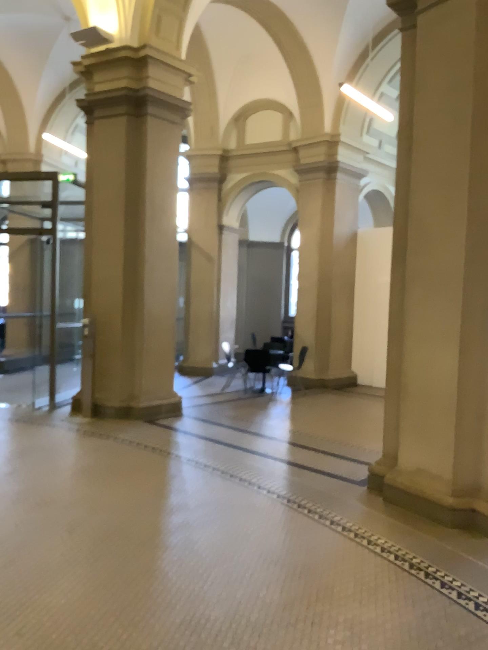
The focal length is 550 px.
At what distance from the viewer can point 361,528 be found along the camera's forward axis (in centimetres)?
390

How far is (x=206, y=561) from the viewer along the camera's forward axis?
333 centimetres

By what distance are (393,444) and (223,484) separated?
147 centimetres

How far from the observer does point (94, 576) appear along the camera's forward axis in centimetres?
311

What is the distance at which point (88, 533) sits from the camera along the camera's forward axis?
3672 mm

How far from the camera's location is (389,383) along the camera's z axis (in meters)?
4.49

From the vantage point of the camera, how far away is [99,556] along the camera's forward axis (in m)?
3.35

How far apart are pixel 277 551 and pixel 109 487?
1.67 metres

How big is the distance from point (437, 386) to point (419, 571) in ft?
4.43

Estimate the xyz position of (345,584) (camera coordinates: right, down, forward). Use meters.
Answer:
(0.58, 1.52, 3.13)

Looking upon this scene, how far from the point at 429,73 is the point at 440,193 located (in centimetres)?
95

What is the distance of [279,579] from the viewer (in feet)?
10.4

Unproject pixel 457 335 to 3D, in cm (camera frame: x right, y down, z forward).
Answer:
(152, 12, 390)

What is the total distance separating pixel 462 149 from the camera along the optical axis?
13.0 feet

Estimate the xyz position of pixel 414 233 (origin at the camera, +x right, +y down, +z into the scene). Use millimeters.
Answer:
(1353, -667, 4340)

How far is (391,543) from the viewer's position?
3666mm
